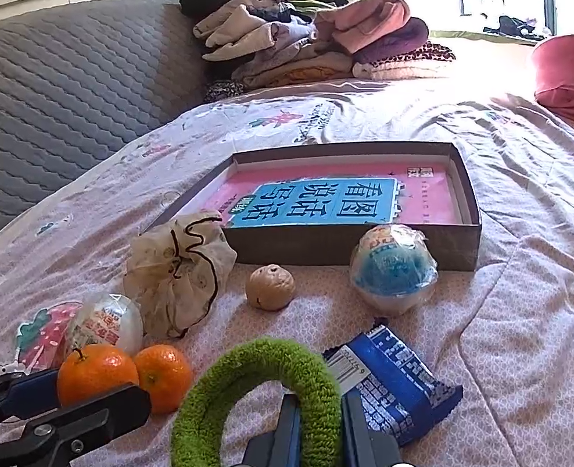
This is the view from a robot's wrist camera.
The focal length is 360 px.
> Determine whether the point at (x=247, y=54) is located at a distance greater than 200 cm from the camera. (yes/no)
No
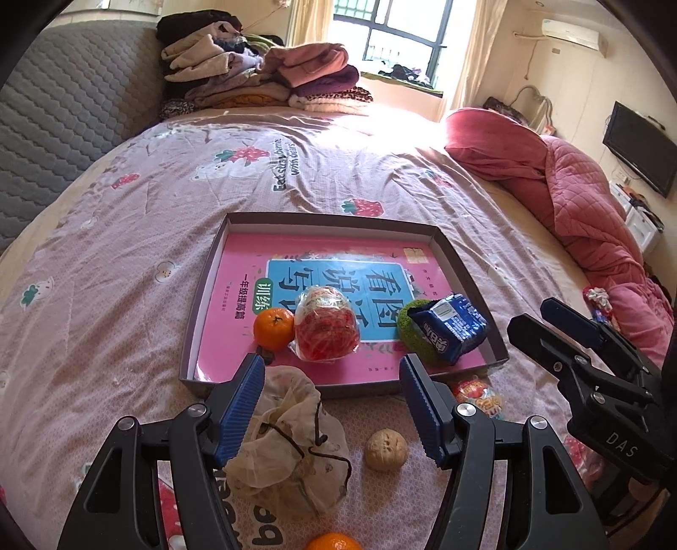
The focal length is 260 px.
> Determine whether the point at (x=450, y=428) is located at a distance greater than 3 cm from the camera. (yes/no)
Yes
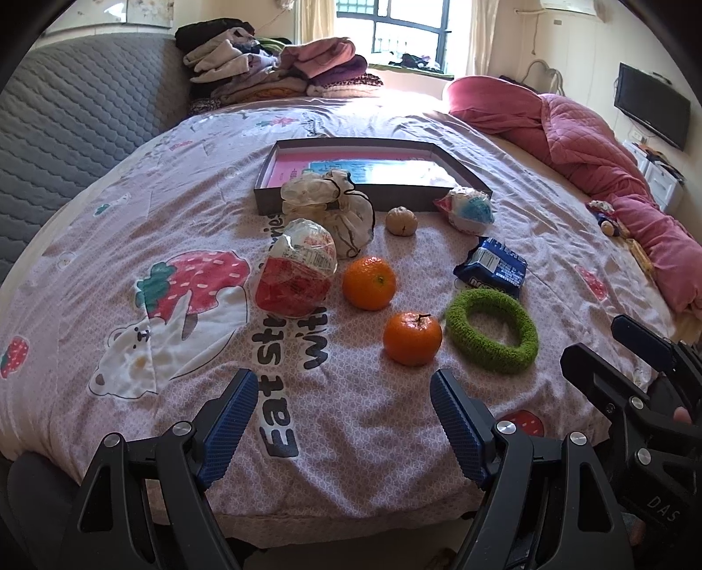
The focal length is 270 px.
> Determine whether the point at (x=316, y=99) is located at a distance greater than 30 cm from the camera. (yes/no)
Yes
